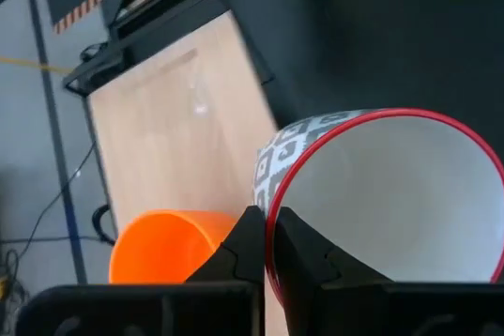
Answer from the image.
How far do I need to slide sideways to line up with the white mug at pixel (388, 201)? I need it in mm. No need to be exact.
right by 55 mm

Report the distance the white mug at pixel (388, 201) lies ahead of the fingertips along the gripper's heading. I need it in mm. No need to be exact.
about 26 mm

